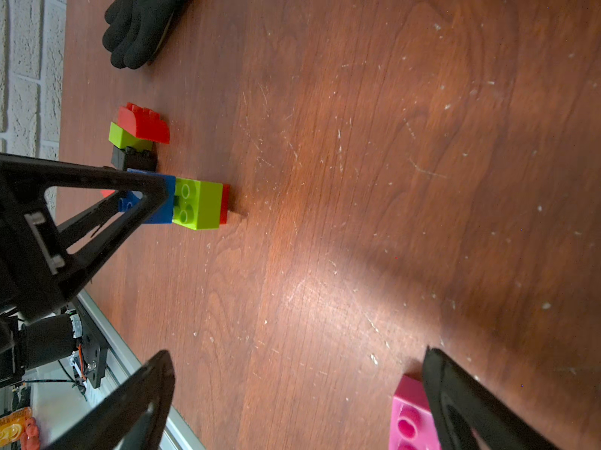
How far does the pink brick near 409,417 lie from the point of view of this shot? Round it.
Around 11 centimetres.
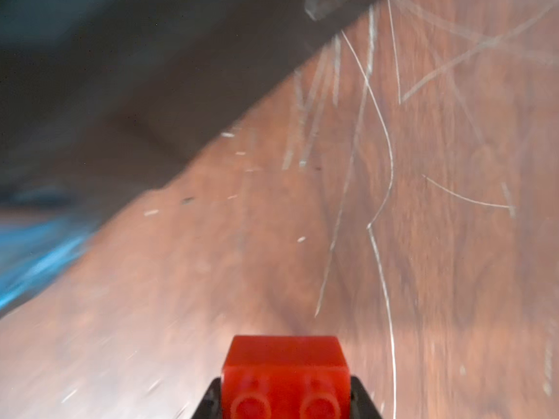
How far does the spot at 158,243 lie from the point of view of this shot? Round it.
Around 15 centimetres.
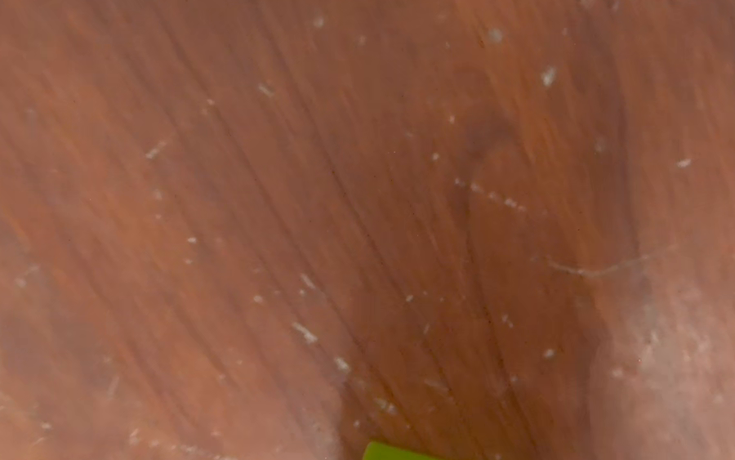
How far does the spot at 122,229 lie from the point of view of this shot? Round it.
Around 10 centimetres.
